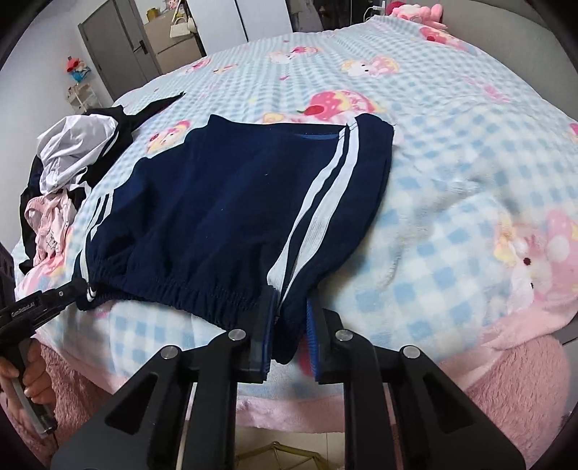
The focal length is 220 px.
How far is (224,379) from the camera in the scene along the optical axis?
5.6 cm

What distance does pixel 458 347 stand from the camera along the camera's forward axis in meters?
0.10

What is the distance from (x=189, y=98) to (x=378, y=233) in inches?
25.97

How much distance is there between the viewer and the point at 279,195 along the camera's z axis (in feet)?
0.60

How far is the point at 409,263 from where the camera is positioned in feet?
0.45

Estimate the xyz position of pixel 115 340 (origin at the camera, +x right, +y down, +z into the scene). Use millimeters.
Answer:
(-170, 103, 152)

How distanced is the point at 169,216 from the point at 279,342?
15.9 cm

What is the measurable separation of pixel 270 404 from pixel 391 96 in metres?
0.45

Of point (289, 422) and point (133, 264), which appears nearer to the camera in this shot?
point (289, 422)

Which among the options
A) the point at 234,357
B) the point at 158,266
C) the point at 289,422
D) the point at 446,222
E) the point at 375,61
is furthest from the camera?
the point at 375,61

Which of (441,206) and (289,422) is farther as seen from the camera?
(441,206)

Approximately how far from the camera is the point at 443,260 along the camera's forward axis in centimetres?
12.8

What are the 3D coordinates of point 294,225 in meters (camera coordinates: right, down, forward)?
(0.005, -0.008, 0.157)

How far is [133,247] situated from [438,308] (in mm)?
263

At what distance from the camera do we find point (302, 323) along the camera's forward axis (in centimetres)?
11.3

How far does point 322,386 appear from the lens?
4.54 inches

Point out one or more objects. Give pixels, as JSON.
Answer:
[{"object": "door", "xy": [119, 47]}]

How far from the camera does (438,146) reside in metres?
0.18
